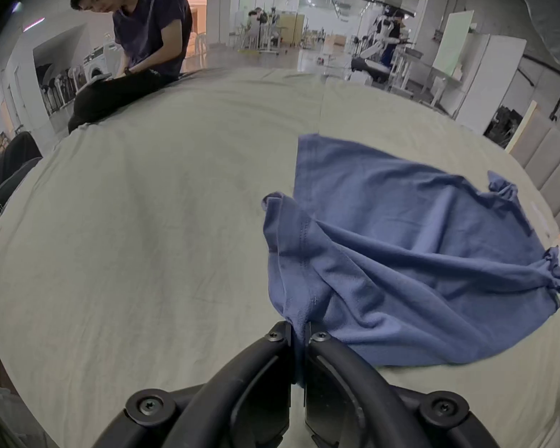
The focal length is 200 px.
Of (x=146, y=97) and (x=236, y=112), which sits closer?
(x=236, y=112)

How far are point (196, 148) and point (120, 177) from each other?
128 mm

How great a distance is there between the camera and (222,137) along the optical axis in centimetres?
31.0

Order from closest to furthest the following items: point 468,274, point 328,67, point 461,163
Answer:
point 468,274 < point 461,163 < point 328,67

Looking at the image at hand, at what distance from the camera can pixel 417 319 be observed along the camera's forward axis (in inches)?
5.50

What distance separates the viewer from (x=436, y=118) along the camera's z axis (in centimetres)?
55.5

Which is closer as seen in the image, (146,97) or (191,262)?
(191,262)

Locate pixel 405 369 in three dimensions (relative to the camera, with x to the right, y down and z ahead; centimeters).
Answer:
(10.1, 12.0, 11.8)

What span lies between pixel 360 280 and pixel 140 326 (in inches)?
7.51

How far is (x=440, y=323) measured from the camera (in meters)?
0.13

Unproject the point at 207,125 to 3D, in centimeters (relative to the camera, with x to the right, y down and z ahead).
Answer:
(-13.6, -18.3, 33.9)

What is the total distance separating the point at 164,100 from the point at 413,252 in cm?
66.2

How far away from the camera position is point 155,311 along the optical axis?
14.5 centimetres

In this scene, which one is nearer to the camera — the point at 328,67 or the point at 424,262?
the point at 424,262

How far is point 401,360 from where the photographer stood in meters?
0.12

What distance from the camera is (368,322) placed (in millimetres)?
135

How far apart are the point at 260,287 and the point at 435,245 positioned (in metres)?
0.20

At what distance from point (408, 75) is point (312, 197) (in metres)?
4.60

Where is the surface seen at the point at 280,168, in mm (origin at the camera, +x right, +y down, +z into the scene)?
(1, -73, 264)

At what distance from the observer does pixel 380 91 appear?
0.64 meters

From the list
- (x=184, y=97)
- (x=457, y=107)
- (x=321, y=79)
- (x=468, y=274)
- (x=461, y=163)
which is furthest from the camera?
(x=457, y=107)

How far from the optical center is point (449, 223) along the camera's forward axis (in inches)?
8.69

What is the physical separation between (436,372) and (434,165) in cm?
37.1
